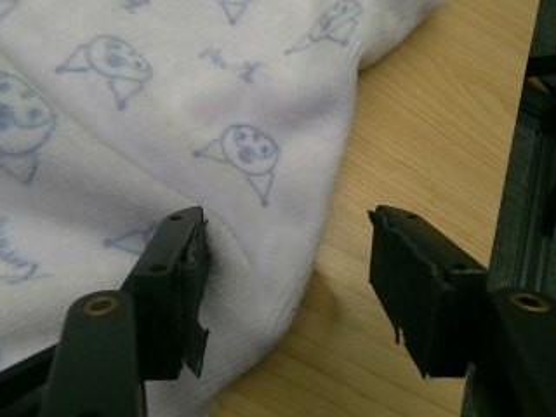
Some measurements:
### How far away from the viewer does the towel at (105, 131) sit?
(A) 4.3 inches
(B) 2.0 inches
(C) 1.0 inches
A

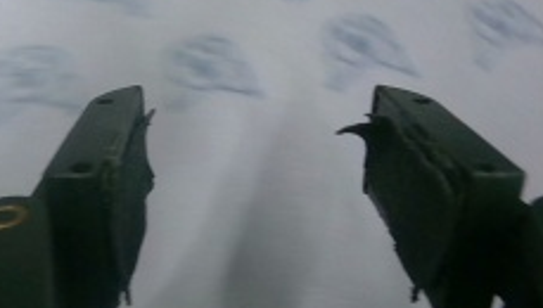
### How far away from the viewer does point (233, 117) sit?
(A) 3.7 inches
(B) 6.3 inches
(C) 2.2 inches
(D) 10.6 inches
B

